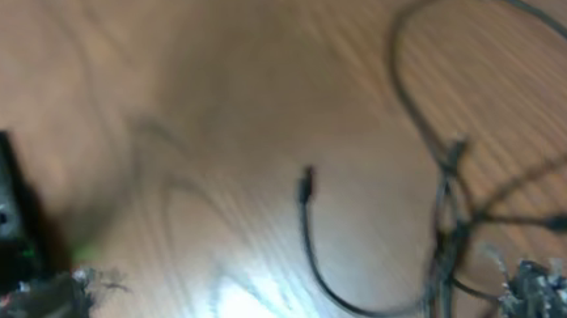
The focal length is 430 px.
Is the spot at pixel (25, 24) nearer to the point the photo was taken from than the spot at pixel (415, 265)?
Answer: No.
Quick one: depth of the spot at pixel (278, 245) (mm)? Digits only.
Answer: 390
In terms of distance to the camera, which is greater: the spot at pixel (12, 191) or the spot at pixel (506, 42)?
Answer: spot at pixel (12, 191)
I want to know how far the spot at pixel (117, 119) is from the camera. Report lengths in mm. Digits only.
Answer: 505
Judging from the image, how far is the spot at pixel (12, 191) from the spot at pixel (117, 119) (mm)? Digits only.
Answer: 155
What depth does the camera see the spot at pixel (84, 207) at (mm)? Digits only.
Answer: 487
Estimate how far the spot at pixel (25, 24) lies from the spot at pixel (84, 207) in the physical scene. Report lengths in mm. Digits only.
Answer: 330
